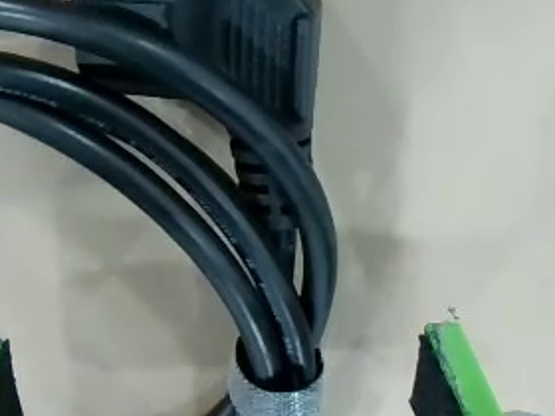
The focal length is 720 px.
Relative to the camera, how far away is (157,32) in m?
0.11

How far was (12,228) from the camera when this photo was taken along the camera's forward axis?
0.15 m

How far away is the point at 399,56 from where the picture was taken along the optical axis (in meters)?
0.14

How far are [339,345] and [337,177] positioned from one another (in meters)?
0.04

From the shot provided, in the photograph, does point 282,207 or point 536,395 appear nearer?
point 282,207

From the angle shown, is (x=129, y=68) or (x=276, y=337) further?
(x=276, y=337)

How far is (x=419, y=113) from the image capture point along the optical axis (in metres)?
0.15

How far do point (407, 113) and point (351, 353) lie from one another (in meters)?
0.06

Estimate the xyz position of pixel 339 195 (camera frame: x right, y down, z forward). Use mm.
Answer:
(13, -3, 152)

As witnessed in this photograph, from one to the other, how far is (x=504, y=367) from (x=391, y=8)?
9.3 cm

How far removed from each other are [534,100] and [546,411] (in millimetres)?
85

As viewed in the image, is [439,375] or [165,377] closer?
[439,375]

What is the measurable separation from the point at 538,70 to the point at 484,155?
22mm

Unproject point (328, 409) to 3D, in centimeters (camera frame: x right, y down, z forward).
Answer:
(1.3, 4.9, 17.2)

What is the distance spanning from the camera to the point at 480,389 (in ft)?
0.39

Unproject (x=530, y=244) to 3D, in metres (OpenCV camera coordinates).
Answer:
(0.059, 0.009, 0.160)

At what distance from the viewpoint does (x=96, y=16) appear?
0.341 feet

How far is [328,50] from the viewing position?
5.55 inches

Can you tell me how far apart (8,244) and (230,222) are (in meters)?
0.06

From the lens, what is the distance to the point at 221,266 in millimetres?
124

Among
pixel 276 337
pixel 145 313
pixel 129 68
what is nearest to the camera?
pixel 129 68

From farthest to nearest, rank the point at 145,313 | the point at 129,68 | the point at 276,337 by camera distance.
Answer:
the point at 145,313 → the point at 276,337 → the point at 129,68

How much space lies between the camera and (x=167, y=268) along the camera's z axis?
0.16 meters
